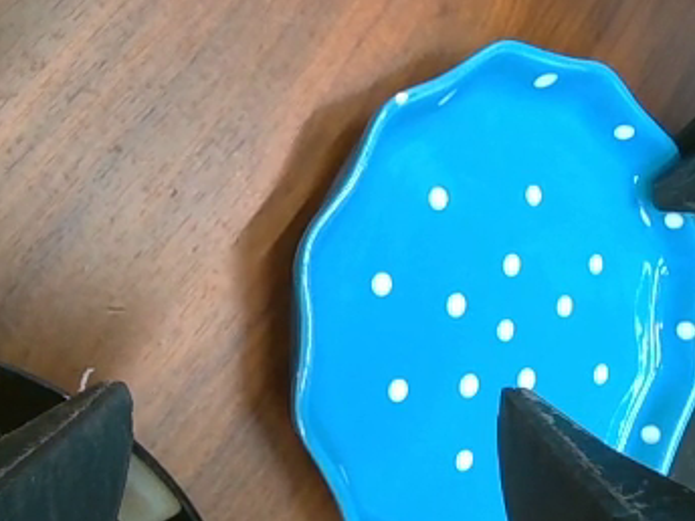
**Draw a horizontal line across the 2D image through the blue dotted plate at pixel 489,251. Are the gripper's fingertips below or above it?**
below

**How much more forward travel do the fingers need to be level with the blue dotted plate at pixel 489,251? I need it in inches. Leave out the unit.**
4.5

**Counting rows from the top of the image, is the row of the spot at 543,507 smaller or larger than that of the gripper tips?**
larger

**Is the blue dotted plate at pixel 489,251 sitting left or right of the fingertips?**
right

